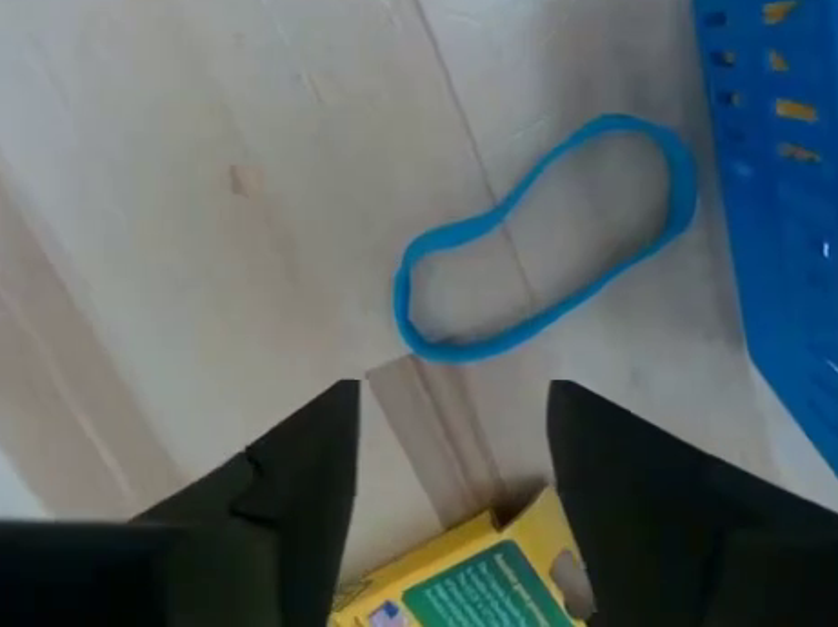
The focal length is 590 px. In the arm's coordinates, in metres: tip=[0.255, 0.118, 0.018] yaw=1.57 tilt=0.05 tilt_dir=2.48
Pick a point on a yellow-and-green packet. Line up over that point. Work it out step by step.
Yellow-and-green packet: at (480, 573)
Spot straight below the gripper: (440, 340)
Error right in the image ≈ 0.011 m
Error up in the image ≈ -0.063 m
Image right, in the arm's axes = (cos(yaw), sin(yaw)) = (cos(1.57), sin(1.57)) = (0.001, 1.000)
Image up, in the arm's axes = (-sin(yaw), cos(yaw)) = (-1.000, 0.001)
Move = error right × image right + error up × image up = 0.011 × (0.001, 1.000) + (-0.063) × (-1.000, 0.001) = (0.063, 0.011) m
Goal = tip + move = (0.255, 0.118) + (0.063, 0.011) = (0.318, 0.129) m
Length of the move = √(0.063² + 0.011²) = 0.064 m
Lined up before moving (within 0.02 m)? 0.064 ≥ 0.02, so no
